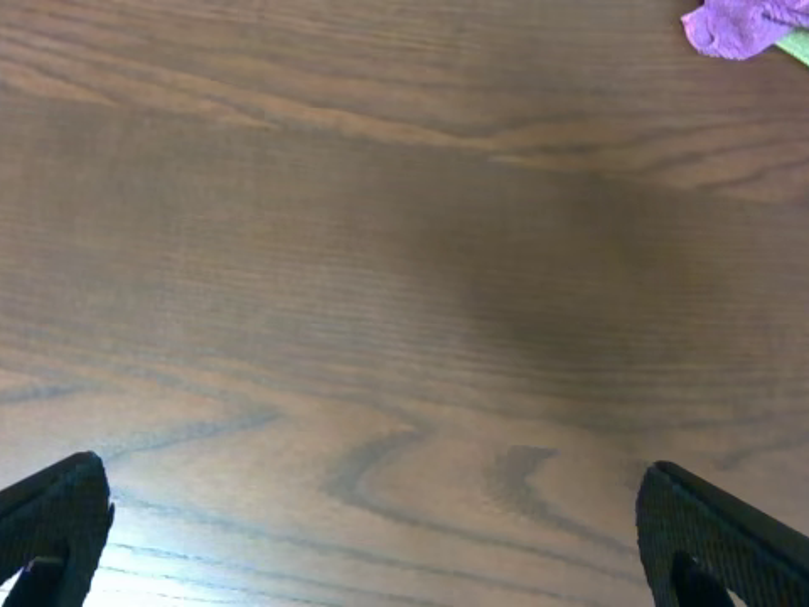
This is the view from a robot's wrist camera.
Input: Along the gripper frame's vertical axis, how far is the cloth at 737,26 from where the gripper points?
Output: up by 8.9 centimeters
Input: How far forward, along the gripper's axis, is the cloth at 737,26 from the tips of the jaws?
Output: 35.4 centimeters
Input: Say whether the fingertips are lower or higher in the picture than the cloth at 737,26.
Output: lower
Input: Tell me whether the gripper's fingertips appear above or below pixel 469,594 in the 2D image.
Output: above
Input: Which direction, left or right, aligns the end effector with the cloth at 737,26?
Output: right
